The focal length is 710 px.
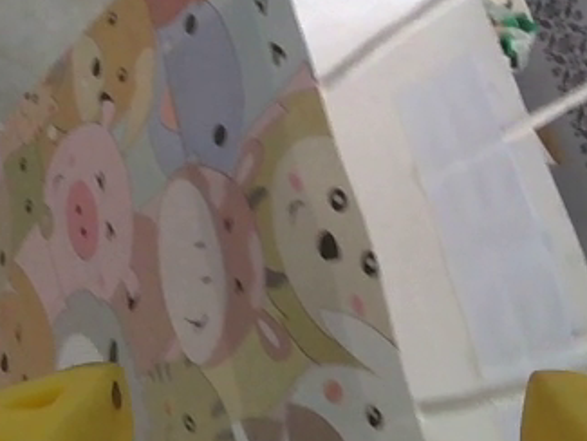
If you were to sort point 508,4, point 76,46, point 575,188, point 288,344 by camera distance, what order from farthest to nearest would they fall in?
1. point 575,188
2. point 508,4
3. point 76,46
4. point 288,344

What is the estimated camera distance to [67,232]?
0.827 feet

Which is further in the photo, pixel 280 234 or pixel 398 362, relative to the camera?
pixel 280 234

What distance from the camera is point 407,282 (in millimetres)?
174

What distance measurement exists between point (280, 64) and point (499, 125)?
0.308 ft

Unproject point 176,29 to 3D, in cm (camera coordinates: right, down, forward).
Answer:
(-3.5, -5.6, 20.7)

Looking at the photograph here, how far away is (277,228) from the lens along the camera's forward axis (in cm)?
17.7

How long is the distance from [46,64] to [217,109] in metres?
0.296

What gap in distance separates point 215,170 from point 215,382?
5.6 centimetres

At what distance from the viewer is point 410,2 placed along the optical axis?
0.221 meters

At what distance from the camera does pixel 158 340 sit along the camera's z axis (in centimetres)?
21.4

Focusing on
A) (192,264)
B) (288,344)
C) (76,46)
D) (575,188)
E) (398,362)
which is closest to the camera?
(398,362)

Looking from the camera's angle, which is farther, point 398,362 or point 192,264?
point 192,264

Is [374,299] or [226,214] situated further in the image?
[226,214]

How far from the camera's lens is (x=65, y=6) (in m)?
0.473

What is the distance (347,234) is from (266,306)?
3.3 centimetres

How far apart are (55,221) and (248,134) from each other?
0.351 ft

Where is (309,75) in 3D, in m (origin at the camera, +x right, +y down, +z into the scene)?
(0.004, -0.035, 0.169)

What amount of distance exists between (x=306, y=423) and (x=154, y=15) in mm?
127

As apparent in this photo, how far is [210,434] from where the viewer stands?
19.8cm

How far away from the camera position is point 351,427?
163 mm

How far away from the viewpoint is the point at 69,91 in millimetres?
253

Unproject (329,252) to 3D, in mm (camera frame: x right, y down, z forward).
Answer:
(9, 7, 166)
